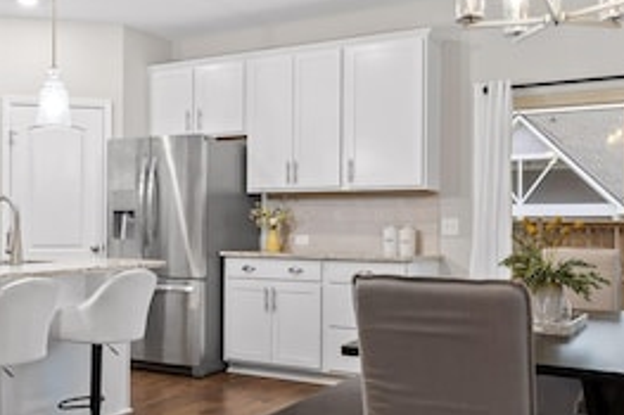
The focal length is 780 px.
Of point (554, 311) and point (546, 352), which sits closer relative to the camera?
point (546, 352)

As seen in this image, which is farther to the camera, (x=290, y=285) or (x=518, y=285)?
(x=290, y=285)

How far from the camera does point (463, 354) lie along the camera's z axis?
1641 mm

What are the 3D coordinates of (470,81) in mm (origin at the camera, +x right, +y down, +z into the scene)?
(1074, -855, 5433)

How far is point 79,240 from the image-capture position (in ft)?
19.4

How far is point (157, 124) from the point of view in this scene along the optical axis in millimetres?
6273

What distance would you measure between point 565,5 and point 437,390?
4.21m

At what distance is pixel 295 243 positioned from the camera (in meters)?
5.99

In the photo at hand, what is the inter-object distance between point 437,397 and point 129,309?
226cm

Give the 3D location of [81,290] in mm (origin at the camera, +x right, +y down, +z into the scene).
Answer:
(-1236, 446, 4077)

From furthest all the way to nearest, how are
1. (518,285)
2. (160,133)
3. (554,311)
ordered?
(160,133)
(554,311)
(518,285)

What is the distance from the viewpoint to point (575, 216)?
563 cm

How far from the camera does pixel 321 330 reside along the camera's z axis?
17.4 feet

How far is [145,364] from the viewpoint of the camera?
18.8 feet

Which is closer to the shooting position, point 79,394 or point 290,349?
point 79,394

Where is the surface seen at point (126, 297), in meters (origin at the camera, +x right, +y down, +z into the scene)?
(-0.88, 0.43, 3.61)

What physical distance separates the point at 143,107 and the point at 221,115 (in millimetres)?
776

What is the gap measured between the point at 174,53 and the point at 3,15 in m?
1.43

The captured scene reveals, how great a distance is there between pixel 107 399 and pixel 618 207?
3.47 m

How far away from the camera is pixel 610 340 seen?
2491 millimetres

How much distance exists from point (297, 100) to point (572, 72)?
1.86 meters

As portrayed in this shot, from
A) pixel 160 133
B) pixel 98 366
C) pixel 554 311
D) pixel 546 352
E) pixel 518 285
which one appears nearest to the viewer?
pixel 518 285

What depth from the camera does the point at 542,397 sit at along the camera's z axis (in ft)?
9.05
